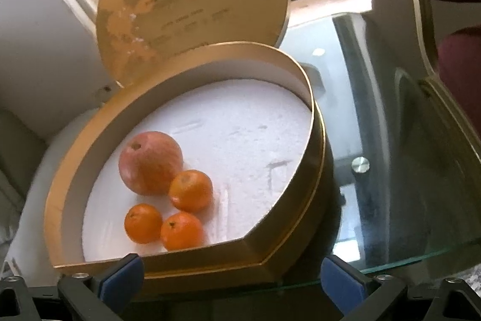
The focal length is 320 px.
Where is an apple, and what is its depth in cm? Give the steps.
Pixel: (151, 160)
Endpoints: (132, 191), (167, 134)
Apparent size = sqrt((167 - 132)^2 + (191 - 134)^2) = 67 px
True size ≈ 7.9 cm
Depth = focal length * true size / apparent size = 320 * 7.9 / 67 = 37.7 cm
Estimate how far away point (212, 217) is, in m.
0.332
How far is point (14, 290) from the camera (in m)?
0.073
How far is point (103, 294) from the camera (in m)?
0.093
